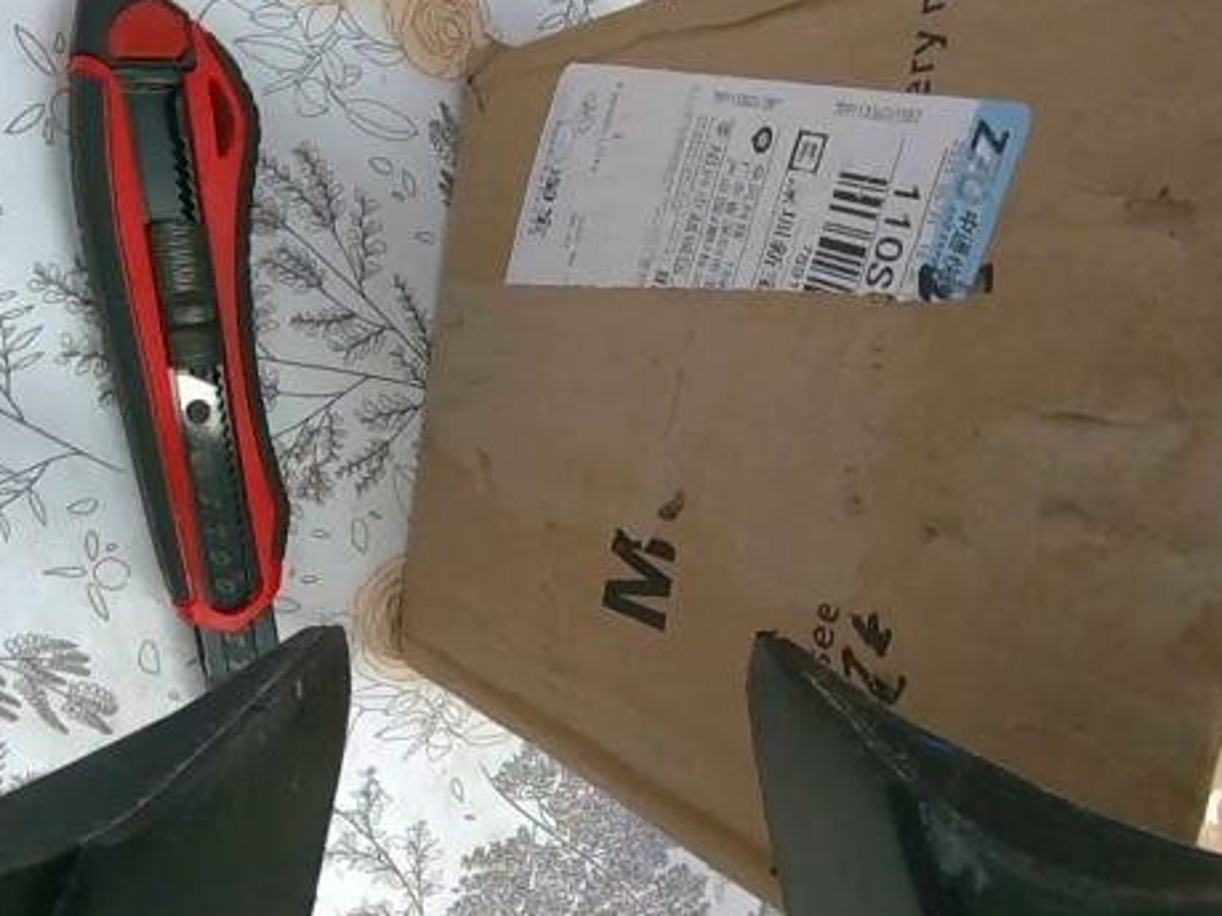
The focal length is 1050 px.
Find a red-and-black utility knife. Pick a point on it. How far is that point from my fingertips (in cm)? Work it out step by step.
Where the fingertips would meet: pixel (547, 658), depth ~ 14.9 cm
Red-and-black utility knife: pixel (161, 102), depth ~ 22.3 cm
Ahead = object depth - fingertip depth = 22.3 - 14.9 = 7.4 cm
Right of the fingertips ~ -8.4 cm
Down from the fingertips ~ -11.0 cm
Distance = sqrt(ahead**2 + right**2 + down**2) = sqrt(7.4**2 + (-8.4)**2 + (-11.0)**2) = 15.7 cm
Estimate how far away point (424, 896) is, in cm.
32.4
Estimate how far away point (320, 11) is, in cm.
25.4
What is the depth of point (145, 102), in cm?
22.1
